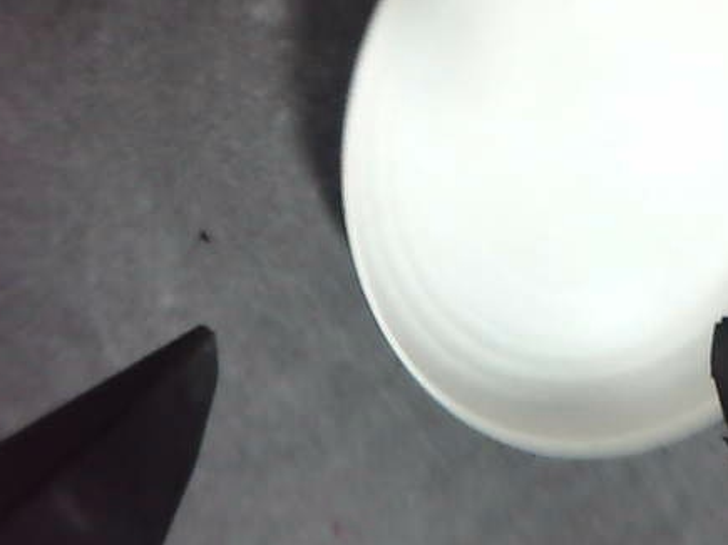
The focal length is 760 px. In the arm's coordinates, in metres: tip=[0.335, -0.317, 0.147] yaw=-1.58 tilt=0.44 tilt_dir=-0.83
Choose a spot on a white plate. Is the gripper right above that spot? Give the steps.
White plate: at (623, 111)
Spot straight below the gripper: (359, 245)
Offset right in the picture ≈ 0.092 m
Offset up in the picture ≈ 0.038 m
Picture right, in the arm's axes = (cos(yaw), sin(yaw)) = (cos(-1.58), sin(-1.58)) = (-0.009, -1.000)
Picture up, in the arm's axes = (-sin(yaw), cos(yaw)) = (1.000, -0.009)
Move = offset right · picture right + offset up · picture up = 0.092 · (-0.009, -1.000) + 0.038 · (1.000, -0.009) = (0.037, -0.092) m
Target = tip + move = (0.335, -0.317) + (0.037, -0.092) = (0.372, -0.409) m
Length of the move = √(0.037² + (-0.092)²) = 0.099 m
Lined up (within 0.02 m)? 0.099 ≥ 0.02, so no
